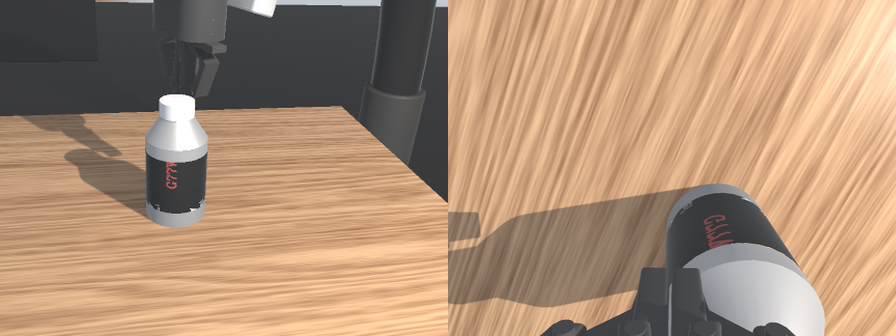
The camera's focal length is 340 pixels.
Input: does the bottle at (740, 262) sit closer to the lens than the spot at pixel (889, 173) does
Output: Yes
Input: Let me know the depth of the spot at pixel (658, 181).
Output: 0.181 meters
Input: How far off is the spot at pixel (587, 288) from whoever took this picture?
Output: 0.198 meters
